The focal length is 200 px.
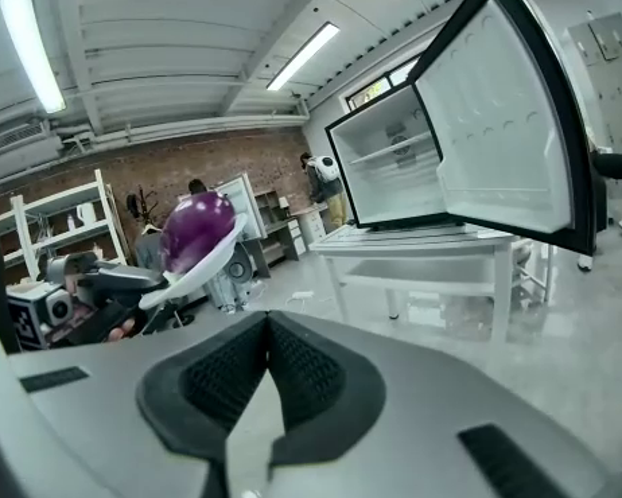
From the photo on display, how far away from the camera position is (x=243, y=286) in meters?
2.237

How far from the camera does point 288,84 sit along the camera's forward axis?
270.3 centimetres

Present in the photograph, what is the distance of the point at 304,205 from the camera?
4010mm

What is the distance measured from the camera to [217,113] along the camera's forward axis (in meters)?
2.675

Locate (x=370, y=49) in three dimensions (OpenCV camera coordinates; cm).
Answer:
(113.0, -308.7, 232.6)

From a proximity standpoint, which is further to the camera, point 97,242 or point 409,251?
point 97,242

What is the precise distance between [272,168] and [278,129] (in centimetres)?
91.5

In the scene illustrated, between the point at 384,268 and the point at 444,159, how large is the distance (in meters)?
0.586

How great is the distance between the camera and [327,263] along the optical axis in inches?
39.21

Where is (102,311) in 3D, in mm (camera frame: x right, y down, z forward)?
(-219, 80, 152)

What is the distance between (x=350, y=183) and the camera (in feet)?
2.744

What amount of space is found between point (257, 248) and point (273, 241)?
1.989 feet

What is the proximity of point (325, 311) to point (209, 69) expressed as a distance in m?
3.036

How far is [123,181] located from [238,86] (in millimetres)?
2099

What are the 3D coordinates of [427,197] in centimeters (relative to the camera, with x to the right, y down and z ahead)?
(51.1, -20.7, 83.0)

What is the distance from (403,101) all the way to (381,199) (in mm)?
461

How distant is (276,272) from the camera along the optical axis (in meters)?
3.112

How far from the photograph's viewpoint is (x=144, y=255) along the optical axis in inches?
69.04

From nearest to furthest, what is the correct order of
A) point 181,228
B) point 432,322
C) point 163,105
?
point 181,228, point 432,322, point 163,105

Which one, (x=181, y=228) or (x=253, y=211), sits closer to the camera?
(x=181, y=228)

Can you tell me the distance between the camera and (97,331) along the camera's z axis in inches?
5.30

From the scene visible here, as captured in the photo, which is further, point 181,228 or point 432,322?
point 432,322

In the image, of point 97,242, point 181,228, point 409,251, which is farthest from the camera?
point 97,242
